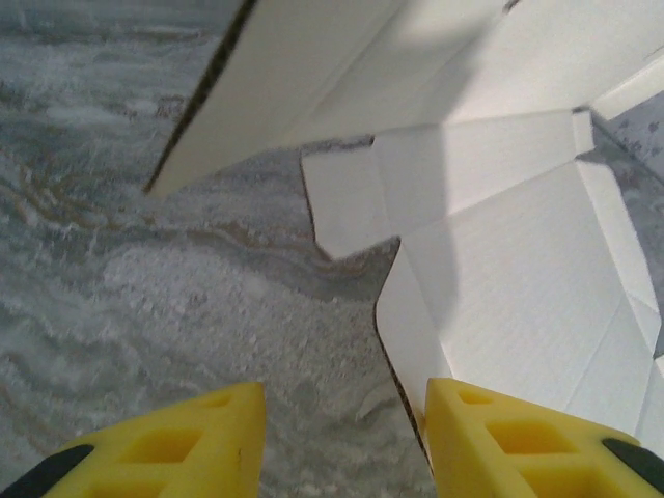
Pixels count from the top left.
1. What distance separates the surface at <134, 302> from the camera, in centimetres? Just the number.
16.9
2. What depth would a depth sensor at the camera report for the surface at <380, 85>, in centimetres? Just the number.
8.1
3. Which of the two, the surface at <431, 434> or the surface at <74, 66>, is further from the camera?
surface at <74, 66>
